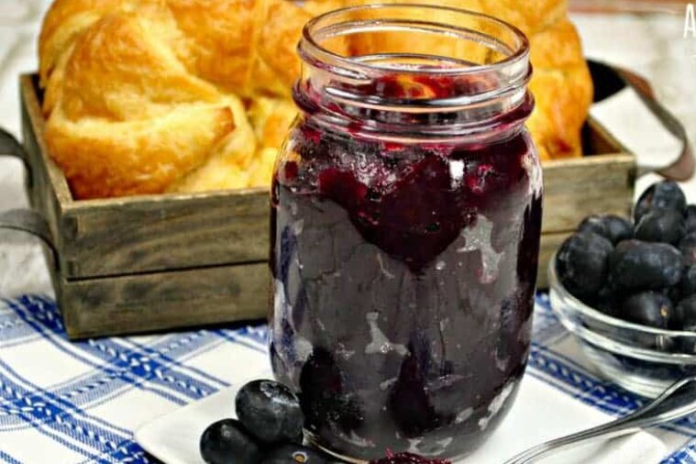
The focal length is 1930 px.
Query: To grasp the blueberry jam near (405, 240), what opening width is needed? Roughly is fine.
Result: Somewhere near 78 mm.
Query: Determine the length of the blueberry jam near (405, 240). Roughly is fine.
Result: 134 mm end to end.
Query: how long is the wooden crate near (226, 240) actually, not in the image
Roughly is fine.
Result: 205 mm, roughly.
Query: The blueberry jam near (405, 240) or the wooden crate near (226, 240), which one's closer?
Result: The blueberry jam is the nearer one.
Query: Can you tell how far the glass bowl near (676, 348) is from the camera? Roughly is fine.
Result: I'd estimate 642 mm.
